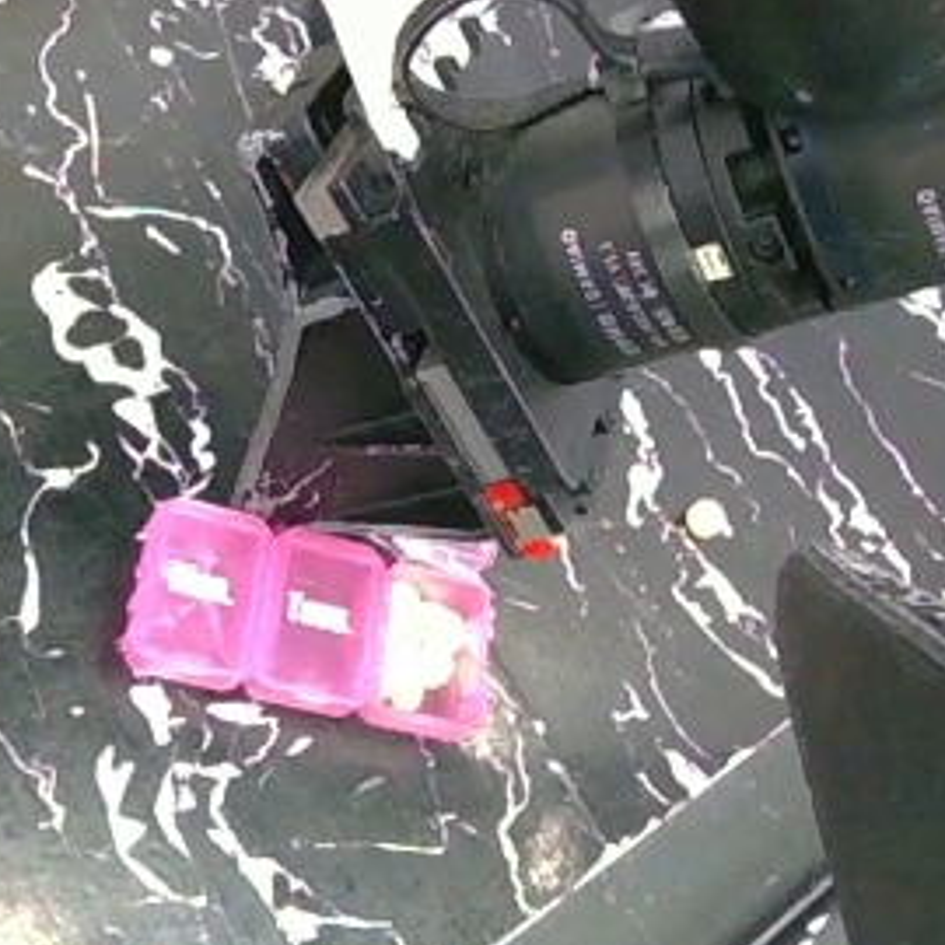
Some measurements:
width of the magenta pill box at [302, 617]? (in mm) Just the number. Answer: 41
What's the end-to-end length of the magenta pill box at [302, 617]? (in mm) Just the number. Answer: 86
